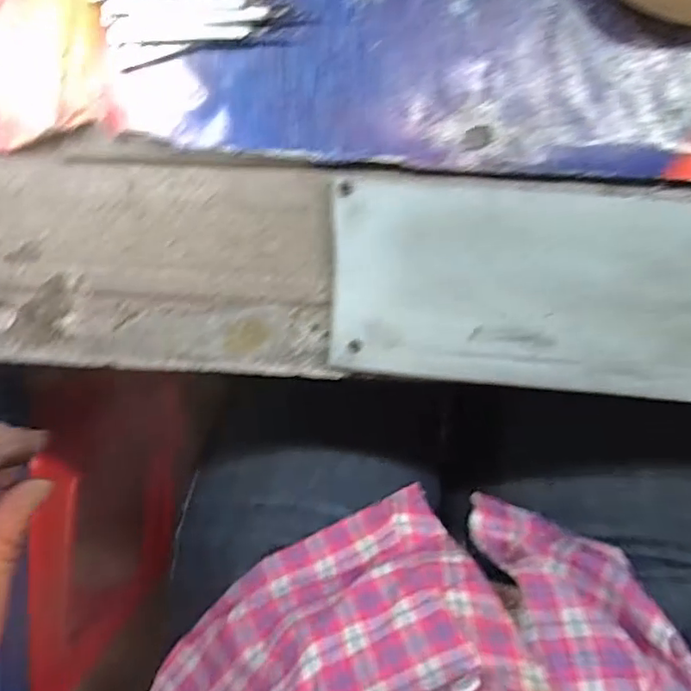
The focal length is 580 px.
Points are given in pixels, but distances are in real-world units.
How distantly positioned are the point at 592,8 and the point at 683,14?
4.0 centimetres

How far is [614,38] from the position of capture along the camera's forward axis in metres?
0.292

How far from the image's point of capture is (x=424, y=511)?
42.2cm

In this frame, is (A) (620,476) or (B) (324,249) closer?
(B) (324,249)

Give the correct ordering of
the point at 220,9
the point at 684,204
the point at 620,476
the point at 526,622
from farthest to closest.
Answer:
the point at 620,476 → the point at 526,622 → the point at 684,204 → the point at 220,9

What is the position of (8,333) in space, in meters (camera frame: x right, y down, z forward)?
(-0.173, -0.006, 0.277)

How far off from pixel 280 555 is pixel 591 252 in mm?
259

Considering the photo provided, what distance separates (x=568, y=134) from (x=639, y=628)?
11.39 inches

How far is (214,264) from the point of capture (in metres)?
0.286

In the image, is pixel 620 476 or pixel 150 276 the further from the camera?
pixel 620 476

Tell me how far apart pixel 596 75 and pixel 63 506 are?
0.507m

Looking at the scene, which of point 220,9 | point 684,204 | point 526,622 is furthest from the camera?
point 526,622

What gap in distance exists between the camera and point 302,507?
1.295 ft

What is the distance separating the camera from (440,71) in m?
0.287

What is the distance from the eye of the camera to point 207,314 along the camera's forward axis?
288mm

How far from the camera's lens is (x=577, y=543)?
41.0cm

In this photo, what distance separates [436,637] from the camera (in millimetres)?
351

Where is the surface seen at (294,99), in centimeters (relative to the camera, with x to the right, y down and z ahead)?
(-2.7, -12.6, 28.0)

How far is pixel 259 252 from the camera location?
28.7cm

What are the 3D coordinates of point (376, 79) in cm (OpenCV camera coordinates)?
(1.5, -13.5, 28.3)

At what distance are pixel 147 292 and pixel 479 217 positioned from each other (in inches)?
6.67

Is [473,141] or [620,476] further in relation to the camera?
[620,476]

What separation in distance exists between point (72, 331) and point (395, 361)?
163mm
